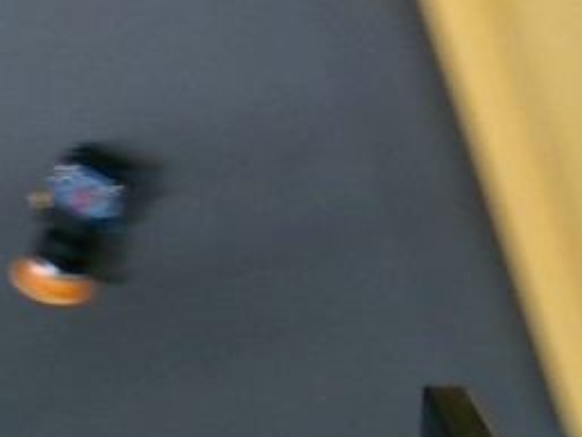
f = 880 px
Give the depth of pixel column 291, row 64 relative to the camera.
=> 418 mm
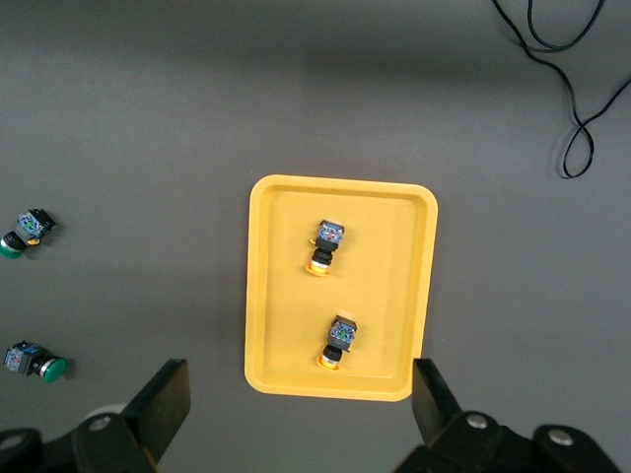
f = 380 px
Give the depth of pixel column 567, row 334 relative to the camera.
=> 595 mm
